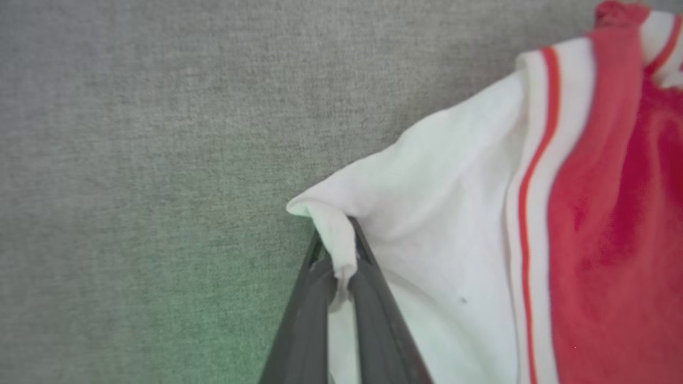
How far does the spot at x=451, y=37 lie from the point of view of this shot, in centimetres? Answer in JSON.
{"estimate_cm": 10.0}
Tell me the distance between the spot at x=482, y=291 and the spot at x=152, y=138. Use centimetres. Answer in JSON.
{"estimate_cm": 13.9}
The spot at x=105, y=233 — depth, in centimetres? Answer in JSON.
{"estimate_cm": 9.3}
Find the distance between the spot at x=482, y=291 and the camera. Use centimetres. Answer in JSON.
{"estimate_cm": 10.4}
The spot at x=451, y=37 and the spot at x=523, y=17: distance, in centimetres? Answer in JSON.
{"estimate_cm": 3.3}
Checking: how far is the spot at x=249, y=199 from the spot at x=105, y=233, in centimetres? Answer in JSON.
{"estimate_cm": 5.5}
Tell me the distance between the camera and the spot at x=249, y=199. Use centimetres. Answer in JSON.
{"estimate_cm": 9.6}
